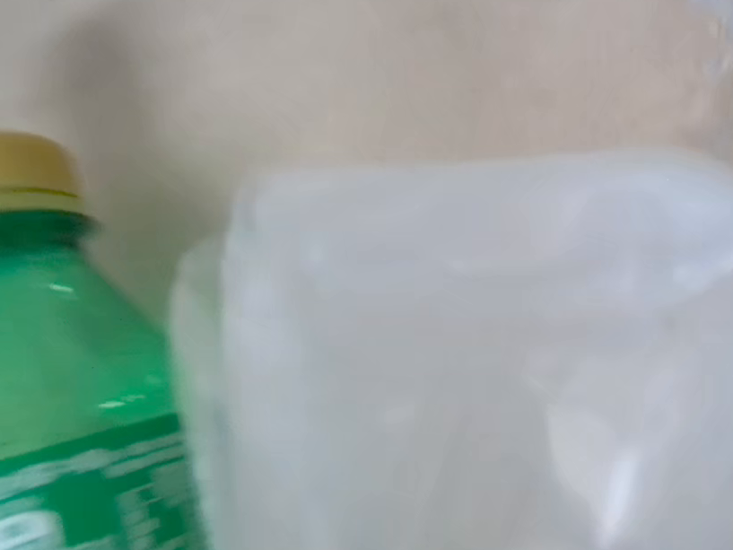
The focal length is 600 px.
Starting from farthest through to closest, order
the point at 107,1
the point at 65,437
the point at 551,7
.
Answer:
the point at 107,1
the point at 551,7
the point at 65,437

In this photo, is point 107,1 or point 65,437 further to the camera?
point 107,1

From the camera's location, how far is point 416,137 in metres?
0.16

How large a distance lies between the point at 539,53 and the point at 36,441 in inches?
5.03

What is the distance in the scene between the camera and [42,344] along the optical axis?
5.38 inches

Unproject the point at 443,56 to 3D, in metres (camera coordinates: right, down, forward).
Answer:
(0.021, -0.051, 0.154)

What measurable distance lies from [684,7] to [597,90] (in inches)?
1.09

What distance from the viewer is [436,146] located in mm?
154

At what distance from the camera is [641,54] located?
13.7cm

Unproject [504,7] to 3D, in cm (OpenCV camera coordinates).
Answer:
(3.5, -6.2, 14.9)

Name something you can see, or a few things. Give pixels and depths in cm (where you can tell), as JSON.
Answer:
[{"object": "green bottle", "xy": [40, 472], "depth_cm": 12.1}, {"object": "milky red-capped bottle", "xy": [507, 425]}]

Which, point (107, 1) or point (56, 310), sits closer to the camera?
point (56, 310)

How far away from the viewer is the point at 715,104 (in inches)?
5.15

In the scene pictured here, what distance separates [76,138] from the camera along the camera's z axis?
0.616 ft

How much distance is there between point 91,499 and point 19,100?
4.58 inches

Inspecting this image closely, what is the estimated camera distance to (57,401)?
5.05 inches

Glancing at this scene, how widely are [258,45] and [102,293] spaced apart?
0.227 feet

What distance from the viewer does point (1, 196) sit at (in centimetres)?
14.8
